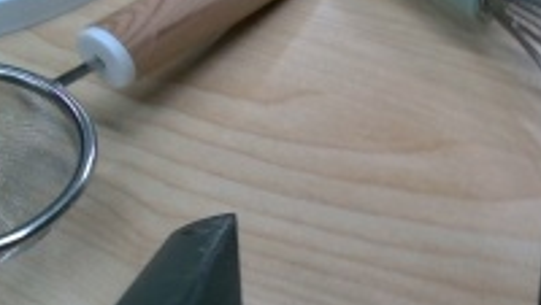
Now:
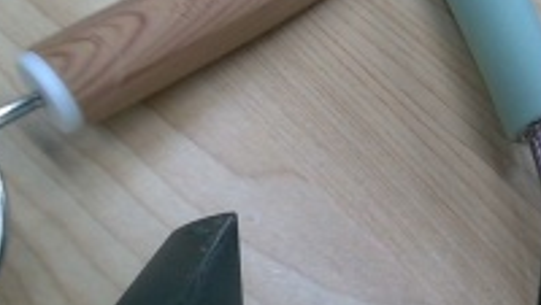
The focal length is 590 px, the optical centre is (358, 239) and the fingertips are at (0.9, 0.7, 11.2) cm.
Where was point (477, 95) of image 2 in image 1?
[435, 15]
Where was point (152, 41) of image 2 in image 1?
[171, 9]
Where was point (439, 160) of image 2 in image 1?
[423, 57]
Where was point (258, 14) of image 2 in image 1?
out of view
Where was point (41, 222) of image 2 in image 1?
[116, 169]
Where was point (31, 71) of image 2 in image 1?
[92, 38]
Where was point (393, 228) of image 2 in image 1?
[405, 104]
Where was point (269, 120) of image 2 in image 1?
[277, 67]
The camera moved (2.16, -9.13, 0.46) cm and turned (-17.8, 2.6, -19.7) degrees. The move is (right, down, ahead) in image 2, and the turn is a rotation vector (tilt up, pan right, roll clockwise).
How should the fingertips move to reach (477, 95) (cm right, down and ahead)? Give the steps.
In image 1: (435, 15)
Lens distortion: small
With the camera's turn undone = (435, 15) rotated by (17.8, -2.6, 19.7) degrees = (538, -179)
Shift in y = -179 - 95 = -274 px
Pixels from centre = -179 - 239 = -418 px
Depth = (focal length · move down - pixels from centre · move ahead) / shift = (590 · (-9.13) - (-418) · 0.46) / (-274) = (-5386.7 - (-192.28)) / (-274) = -5194.42 / (-274) = 19.0 cm
Right of the camera = (x - centre x) · depth / focal length = (477 - 358) · 19.0 / 590 = 3.8 cm
Down from the camera = (y - centre y) · depth / focal length = (95 - 239) · 19.0 / 590 = -4.6 cm
From the fingertips = (right, down, depth) - fingertips = (3.8, -4.6, 19.0) - (0.9, 0.7, 11.2) = (2.9, -5.3, 7.8) cm
Between the fingers? no
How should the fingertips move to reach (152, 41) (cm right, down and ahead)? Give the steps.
In image 1: (171, 9)
Lens distortion: small
With the camera's turn undone = (171, 9) rotated by (17.8, -2.6, 19.7) degrees = (243, -316)
Shift in y = -316 - 41 = -357 px
Pixels from centre = -316 - 239 = -555 px
Depth = (focal length · move down - pixels from centre · move ahead) / shift = (590 · (-9.13) - (-555) · 0.46) / (-357) = (-5386.7 - (-255.3)) / (-357) = -5131.4 / (-357) = 14.4 cm
Right of the camera = (x - centre x) · depth / focal length = (152 - 358) · 14.4 / 590 = -5.0 cm
Down from the camera = (y - centre y) · depth / focal length = (41 - 239) · 14.4 / 590 = -4.8 cm
From the fingertips = (right, down, depth) - fingertips = (-5.0, -4.8, 14.4) - (0.9, 0.7, 11.2) = (-5.9, -5.5, 3.2) cm
Between the fingers? no
